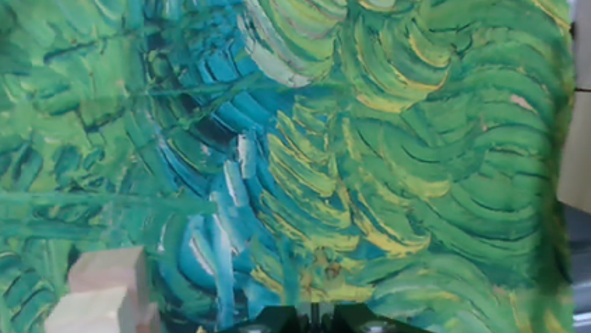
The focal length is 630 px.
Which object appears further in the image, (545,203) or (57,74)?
(545,203)

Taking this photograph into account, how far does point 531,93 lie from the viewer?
328 mm

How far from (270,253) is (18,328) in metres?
0.133

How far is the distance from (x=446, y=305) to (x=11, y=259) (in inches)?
9.01

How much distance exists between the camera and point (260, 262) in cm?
33.9

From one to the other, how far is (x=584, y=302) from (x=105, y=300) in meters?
0.260

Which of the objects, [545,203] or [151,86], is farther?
[545,203]

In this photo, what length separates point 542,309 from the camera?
35.4cm

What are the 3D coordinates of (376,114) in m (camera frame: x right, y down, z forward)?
(0.043, -0.028, 0.330)

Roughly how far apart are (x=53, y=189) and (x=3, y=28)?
81 millimetres

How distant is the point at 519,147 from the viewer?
0.333m

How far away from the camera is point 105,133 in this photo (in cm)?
32.2

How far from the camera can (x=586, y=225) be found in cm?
35.1

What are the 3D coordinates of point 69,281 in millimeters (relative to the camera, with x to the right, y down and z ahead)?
(-106, 54, 305)

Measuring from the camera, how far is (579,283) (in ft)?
1.170

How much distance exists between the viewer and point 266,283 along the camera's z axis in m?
0.341

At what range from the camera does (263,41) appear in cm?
31.9

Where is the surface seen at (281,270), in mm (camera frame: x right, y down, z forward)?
(-7, 56, 341)

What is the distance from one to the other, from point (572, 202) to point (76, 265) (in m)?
0.254

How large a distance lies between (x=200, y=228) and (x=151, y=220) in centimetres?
2.5

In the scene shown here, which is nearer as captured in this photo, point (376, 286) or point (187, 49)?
point (187, 49)
